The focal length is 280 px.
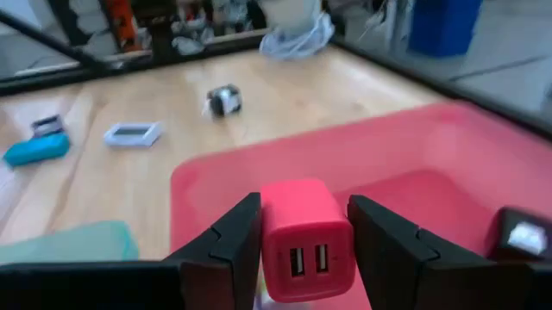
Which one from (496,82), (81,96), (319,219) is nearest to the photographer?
(319,219)

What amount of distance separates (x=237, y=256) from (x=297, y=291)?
0.04 m

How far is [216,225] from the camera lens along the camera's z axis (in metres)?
0.08

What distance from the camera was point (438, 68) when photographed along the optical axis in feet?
8.64

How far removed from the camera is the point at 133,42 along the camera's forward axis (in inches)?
89.72

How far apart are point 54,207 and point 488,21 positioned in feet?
16.11

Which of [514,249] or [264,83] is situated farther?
[264,83]

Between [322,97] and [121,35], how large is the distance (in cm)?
241.1

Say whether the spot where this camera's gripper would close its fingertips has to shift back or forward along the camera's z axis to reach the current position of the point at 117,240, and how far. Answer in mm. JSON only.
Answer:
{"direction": "forward", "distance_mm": 58}

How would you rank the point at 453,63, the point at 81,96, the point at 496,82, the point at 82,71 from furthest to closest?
the point at 453,63 → the point at 496,82 → the point at 82,71 → the point at 81,96

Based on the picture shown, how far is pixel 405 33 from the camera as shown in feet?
9.81

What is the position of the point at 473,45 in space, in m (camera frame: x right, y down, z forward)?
(2.165, -1.229, 3.047)

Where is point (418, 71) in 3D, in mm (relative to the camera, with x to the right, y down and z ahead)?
(230, -137, 451)

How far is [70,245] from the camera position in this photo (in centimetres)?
16.3

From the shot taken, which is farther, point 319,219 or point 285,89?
point 285,89

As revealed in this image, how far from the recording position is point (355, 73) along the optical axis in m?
0.50

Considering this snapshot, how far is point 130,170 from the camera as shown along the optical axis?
1.040ft

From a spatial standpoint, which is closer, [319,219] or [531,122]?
[319,219]

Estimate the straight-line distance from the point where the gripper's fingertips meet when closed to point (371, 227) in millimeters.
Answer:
33

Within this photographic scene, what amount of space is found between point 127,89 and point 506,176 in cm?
57.0

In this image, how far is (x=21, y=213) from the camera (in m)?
0.27

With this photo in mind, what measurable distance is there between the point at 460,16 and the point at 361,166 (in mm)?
3168

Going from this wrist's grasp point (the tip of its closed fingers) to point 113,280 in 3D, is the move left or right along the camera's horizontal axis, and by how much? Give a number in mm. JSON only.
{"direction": "left", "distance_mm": 31}

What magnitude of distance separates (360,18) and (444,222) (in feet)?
12.95

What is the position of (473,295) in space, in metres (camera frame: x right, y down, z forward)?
(0.032, 0.023, 0.045)

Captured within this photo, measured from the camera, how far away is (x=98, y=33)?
2215 mm

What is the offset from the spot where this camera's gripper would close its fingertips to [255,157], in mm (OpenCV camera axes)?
(-28, -18, 113)
